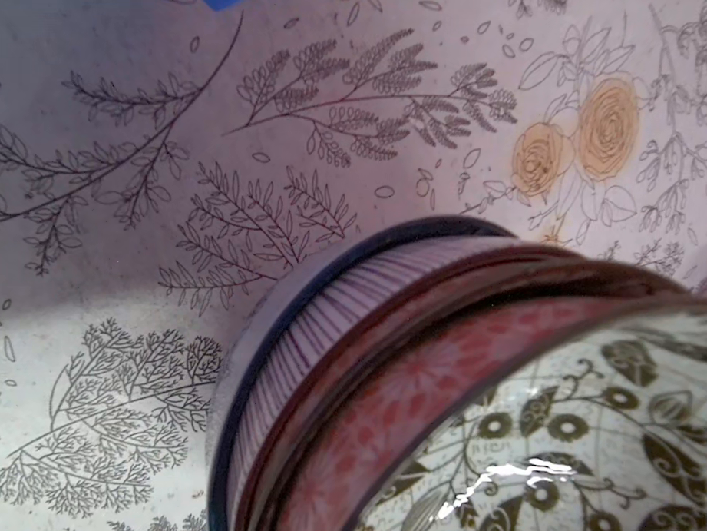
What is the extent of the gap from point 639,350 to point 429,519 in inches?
2.70

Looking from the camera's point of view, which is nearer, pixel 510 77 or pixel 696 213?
pixel 510 77

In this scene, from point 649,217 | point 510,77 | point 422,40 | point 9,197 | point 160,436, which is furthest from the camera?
point 649,217

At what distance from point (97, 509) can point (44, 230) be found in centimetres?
8.4

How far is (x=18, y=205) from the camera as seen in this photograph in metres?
0.126

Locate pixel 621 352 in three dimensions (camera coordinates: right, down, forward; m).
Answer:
(0.053, 0.017, 0.112)

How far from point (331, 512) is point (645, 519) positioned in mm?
102

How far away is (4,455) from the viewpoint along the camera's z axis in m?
0.132

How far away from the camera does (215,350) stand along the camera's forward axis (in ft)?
0.533

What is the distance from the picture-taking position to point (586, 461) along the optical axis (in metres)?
0.137

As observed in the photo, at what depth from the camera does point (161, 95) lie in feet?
0.463

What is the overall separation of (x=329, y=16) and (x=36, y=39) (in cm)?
8.3

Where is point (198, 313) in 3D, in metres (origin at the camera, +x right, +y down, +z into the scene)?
(-0.050, 0.015, 0.157)

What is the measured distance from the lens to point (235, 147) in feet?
0.508

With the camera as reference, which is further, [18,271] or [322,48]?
[322,48]

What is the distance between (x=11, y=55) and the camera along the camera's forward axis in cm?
12.0

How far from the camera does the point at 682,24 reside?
0.837ft

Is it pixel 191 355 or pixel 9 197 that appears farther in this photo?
pixel 191 355

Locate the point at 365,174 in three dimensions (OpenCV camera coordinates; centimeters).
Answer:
(0.2, -2.8, 18.1)

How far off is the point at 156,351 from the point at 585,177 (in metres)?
0.192

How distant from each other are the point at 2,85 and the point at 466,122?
0.149m

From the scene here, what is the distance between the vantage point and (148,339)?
0.150m

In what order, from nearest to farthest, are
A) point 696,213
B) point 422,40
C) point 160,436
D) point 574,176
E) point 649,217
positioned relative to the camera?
point 160,436
point 422,40
point 574,176
point 649,217
point 696,213
